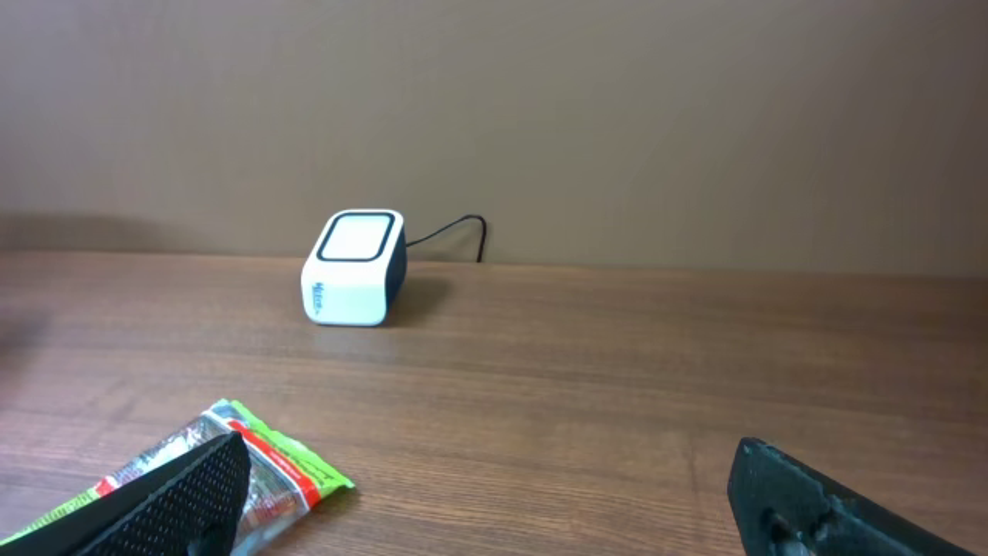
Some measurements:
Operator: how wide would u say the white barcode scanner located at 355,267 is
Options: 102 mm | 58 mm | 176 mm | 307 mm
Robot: 102 mm
